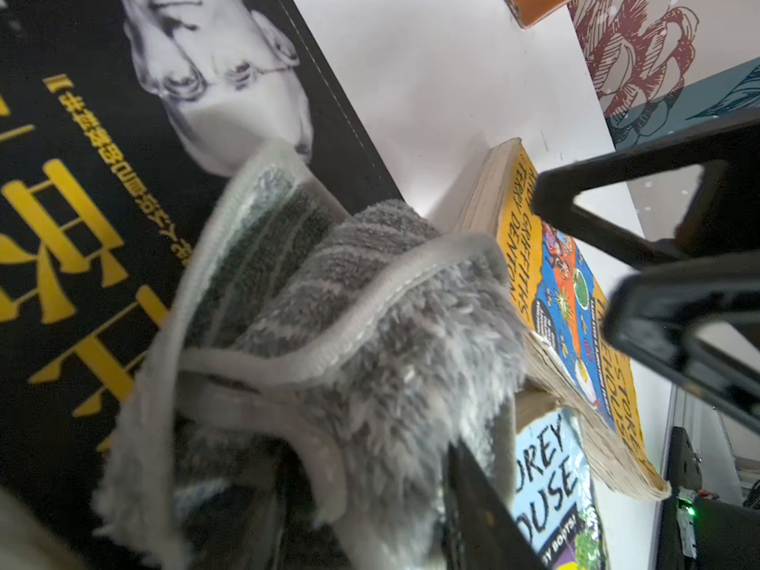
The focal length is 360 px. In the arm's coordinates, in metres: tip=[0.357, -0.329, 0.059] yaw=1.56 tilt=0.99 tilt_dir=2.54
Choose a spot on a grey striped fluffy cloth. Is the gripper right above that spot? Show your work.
Grey striped fluffy cloth: pixel (360, 362)
Going straight down, the gripper lands at: (303, 431)
Gap right in the image ≈ -0.018 m (as if seen from straight overhead; perspective puts the point's pixel right of the landing spot)
Gap up in the image ≈ 0.021 m
Image right, in the arm's axes = (cos(yaw), sin(yaw)) = (cos(1.56), sin(1.56)) = (0.011, 1.000)
Image up, in the arm's axes = (-sin(yaw), cos(yaw)) = (-1.000, 0.011)
Move = gap right · image right + gap up · image up = -0.018 · (0.011, 1.000) + 0.021 · (-1.000, 0.011) = (-0.021, -0.018) m
Goal = tip + move = (0.357, -0.329) + (-0.021, -0.018) = (0.336, -0.347) m
Length of the move = √((-0.021)² + (-0.018)²) = 0.028 m
Lined up (within 0.02 m)? 0.028 ≥ 0.02, so no
